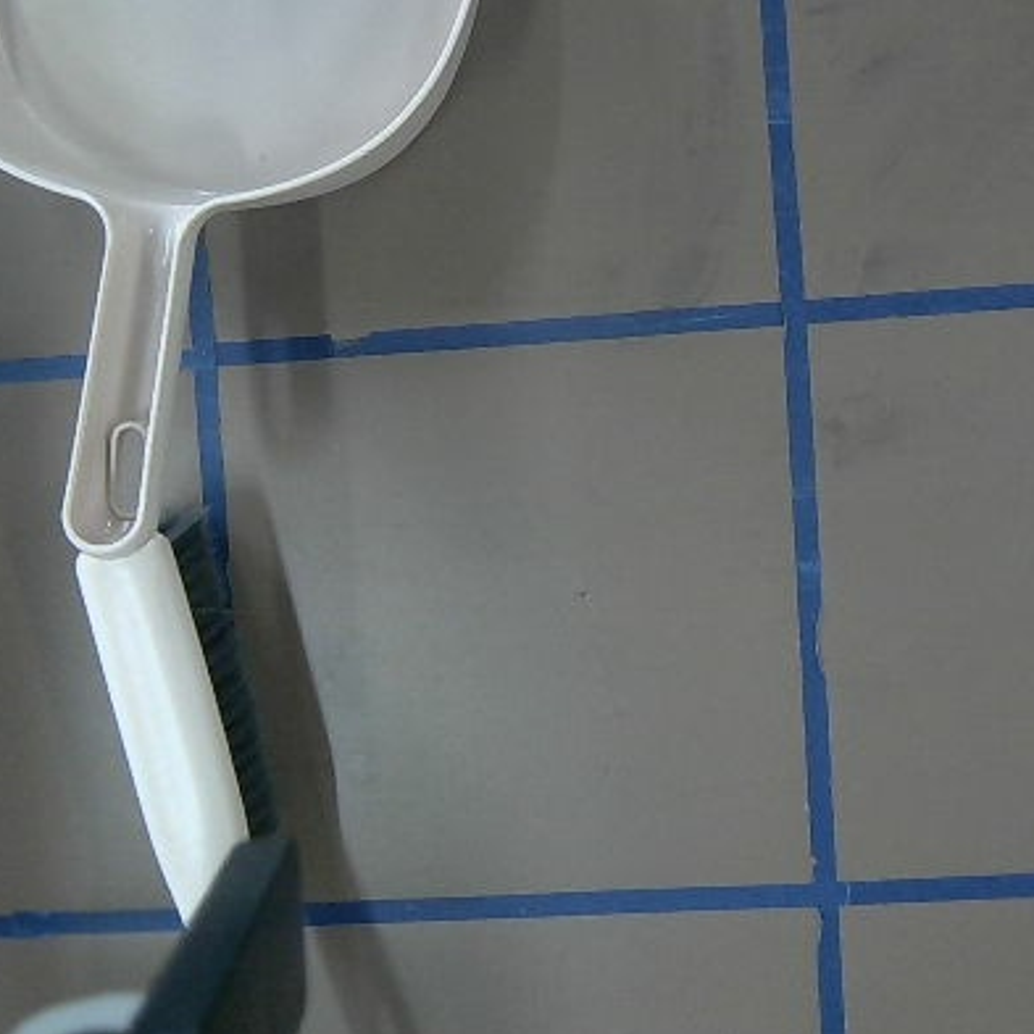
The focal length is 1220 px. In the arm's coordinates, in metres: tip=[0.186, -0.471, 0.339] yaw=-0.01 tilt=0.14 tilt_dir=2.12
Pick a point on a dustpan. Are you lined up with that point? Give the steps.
Dustpan: at (206, 14)
Where the gripper would land: (672, 579)
Gap right in the image ≈ -0.187 m
Gap up in the image ≈ 0.235 m
Image right, in the arm's axes = (cos(yaw), sin(yaw)) = (cos(-0.01), sin(-0.01)) = (1.000, -0.010)
Image up, in the arm's axes = (-sin(yaw), cos(yaw)) = (0.010, 1.000)
Move = gap right · image right + gap up · image up = -0.187 · (1.000, -0.010) + 0.235 · (0.010, 1.000) = (-0.185, 0.237) m
New position = tip + move = (0.186, -0.471) + (-0.185, 0.237) = (0.001, -0.234) m
Length of the move = √((-0.185)² + 0.237²) = 0.301 m
Lined up (within 0.02 m)? 0.301 ≥ 0.02, so no
